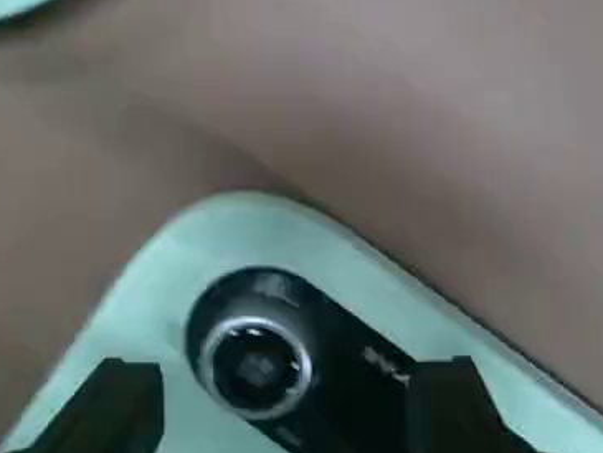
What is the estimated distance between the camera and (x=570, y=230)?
9.79 inches

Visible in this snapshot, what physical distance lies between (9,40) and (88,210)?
7.4 centimetres

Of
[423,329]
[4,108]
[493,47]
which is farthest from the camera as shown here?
[4,108]

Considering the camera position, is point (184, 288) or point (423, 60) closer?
point (184, 288)

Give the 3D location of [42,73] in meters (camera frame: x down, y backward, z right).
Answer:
(-0.061, -0.255, -0.103)

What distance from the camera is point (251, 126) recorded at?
0.25 m

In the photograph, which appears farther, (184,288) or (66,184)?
(66,184)

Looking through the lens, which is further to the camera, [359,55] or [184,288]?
[359,55]

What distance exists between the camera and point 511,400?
8.18 inches

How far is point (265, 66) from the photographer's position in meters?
0.25

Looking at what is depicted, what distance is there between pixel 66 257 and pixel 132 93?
7.4 centimetres

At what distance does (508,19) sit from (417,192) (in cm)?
7.5

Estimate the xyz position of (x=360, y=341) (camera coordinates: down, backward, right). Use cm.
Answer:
(3.6, -20.7, 1.9)

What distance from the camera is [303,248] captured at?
0.20 metres

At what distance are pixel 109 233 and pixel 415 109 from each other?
0.13 metres

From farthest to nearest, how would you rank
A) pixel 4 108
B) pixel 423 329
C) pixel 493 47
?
pixel 4 108 → pixel 493 47 → pixel 423 329

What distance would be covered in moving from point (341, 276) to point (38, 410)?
0.376 feet

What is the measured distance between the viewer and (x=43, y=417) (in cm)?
22.8

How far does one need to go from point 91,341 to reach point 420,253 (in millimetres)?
126

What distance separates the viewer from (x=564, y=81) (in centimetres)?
23.7

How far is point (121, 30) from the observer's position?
0.25 meters

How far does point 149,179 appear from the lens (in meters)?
0.26

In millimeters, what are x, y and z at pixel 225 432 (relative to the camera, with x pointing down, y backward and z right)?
(68, -219, -25)
